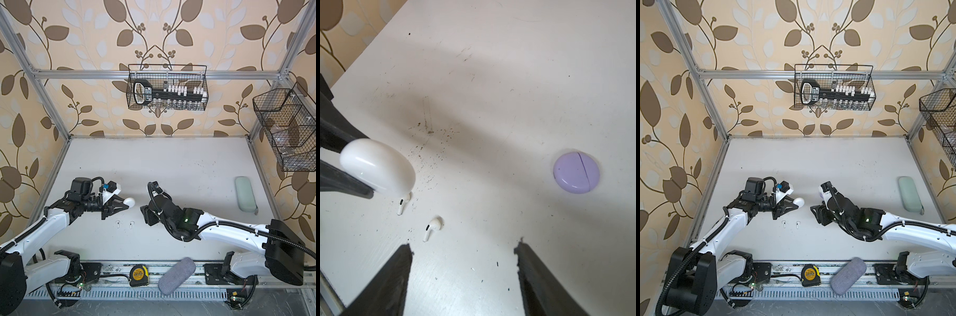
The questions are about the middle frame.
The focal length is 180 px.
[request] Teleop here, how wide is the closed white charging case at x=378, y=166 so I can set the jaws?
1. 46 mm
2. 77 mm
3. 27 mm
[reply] 3. 27 mm
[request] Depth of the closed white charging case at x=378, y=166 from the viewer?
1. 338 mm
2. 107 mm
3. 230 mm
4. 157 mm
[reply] 2. 107 mm
